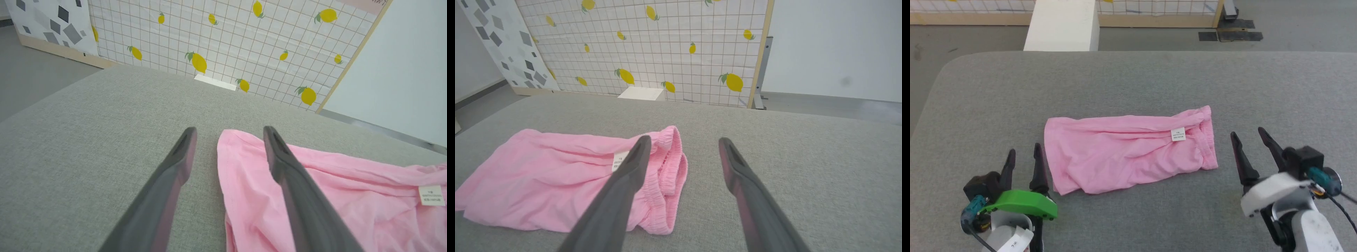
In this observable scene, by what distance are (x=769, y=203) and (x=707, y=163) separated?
18.9 cm

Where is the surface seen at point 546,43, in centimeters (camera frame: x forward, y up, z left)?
(98.5, 48.4, 76.9)

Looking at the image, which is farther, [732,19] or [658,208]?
[732,19]

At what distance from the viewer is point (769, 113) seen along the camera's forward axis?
356 millimetres

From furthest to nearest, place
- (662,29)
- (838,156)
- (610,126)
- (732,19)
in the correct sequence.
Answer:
(662,29) → (732,19) → (610,126) → (838,156)

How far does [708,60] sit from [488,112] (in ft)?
5.434

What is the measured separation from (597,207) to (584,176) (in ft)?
0.600

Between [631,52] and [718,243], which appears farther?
[631,52]

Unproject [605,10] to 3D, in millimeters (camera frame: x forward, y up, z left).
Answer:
(783, 531, 338)

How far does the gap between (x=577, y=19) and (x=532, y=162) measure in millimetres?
890

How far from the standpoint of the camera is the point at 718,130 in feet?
1.018

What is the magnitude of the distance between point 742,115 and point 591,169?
28.8 centimetres

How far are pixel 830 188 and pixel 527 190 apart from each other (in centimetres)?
37.1

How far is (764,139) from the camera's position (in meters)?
0.285

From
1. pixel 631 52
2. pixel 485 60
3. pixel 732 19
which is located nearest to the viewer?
pixel 732 19

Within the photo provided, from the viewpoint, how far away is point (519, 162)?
23.8 cm

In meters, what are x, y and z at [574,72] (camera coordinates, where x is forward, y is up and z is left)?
(1.069, 0.330, 0.646)

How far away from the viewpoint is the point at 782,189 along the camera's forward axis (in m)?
0.210

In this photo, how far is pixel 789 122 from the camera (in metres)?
0.324

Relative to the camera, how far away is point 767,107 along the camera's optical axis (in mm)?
965

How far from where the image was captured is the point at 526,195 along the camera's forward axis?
0.201 meters

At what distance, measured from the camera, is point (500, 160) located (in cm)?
24.0

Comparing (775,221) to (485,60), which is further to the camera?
(485,60)
